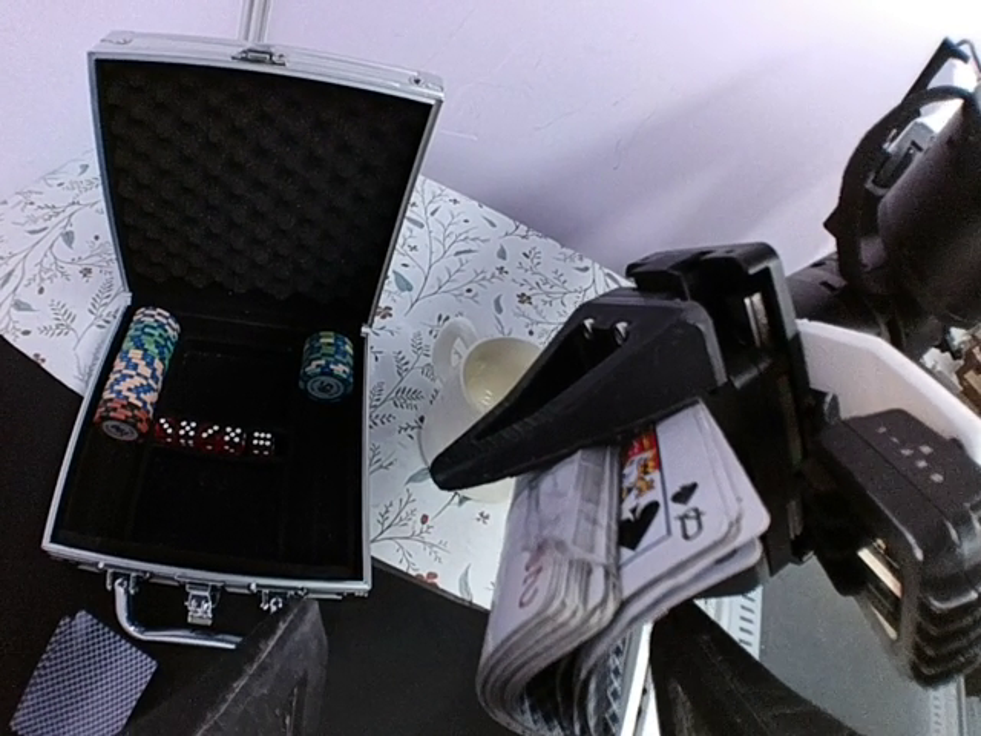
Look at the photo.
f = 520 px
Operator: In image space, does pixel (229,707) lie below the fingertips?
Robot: yes
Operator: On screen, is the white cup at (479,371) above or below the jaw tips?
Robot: above
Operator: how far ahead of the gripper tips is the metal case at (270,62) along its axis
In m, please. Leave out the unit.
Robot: 0.205
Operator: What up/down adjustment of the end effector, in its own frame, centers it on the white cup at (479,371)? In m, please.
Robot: down: 0.079
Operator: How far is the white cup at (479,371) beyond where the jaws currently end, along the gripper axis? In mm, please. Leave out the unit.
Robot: 271
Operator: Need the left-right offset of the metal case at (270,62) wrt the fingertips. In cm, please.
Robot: left: 11.2
